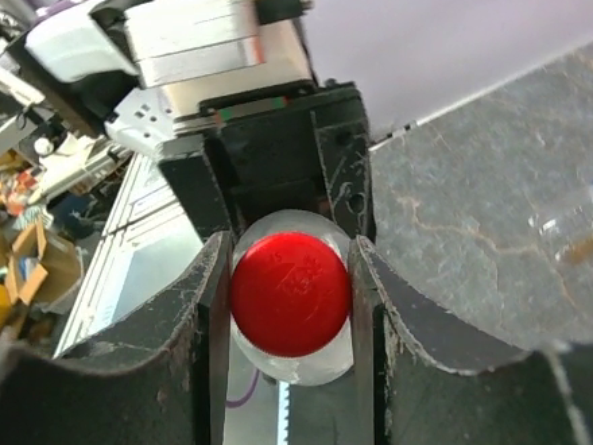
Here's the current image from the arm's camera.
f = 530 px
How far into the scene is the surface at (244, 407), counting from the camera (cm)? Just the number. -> 60.1
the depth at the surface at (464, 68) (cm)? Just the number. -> 76.4
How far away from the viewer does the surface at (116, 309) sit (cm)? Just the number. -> 88.4
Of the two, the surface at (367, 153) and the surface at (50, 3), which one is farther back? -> surface at (50, 3)
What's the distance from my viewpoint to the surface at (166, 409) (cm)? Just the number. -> 6.9
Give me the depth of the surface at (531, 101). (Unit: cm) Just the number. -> 65.1
